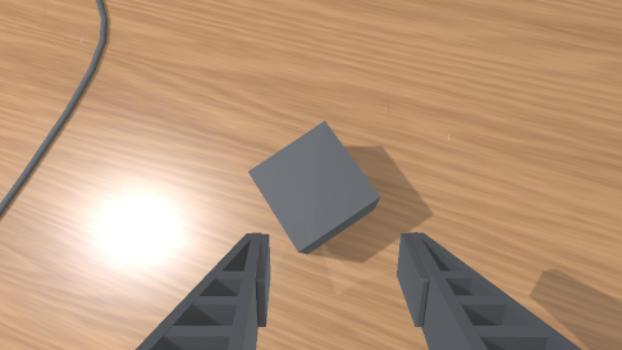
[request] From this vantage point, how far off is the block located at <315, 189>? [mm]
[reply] The photo places the block located at <315, 189> at a depth of 173 mm.
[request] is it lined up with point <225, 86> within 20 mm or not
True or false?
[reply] False.
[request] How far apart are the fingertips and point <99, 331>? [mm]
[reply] From the fingertips, the distance to point <99, 331> comes to 161 mm.
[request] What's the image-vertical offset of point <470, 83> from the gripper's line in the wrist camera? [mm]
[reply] From the hand camera's perspective, point <470, 83> is offset from the gripper centerline by 21 mm up.
